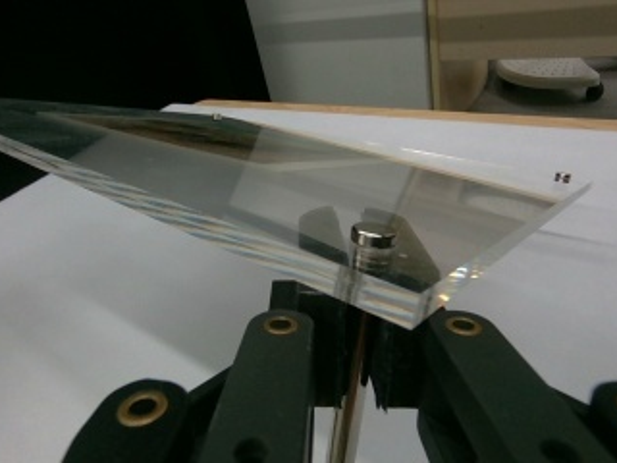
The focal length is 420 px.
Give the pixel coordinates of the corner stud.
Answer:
[373,234]

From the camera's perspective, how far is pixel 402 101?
146.4 cm

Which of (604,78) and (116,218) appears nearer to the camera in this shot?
(116,218)

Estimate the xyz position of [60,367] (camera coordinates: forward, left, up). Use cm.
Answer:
(27.0, 16.0, -8.8)

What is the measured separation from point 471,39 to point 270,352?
56.04 inches

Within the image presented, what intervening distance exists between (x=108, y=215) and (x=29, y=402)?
8.23 inches

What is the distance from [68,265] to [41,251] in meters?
0.051

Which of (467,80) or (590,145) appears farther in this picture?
(467,80)

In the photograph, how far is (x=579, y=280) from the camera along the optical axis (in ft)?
0.765

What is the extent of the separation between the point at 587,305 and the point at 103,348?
0.291 meters

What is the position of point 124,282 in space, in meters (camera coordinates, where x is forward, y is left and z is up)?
(0.326, 0.143, -0.040)

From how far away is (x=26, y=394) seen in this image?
0.258 meters

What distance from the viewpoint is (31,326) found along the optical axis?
0.309 metres

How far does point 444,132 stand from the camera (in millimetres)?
400

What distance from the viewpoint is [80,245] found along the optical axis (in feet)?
1.266

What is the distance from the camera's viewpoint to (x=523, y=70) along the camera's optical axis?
160.6 cm

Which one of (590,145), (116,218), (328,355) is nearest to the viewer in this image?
(328,355)

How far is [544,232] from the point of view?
269 millimetres
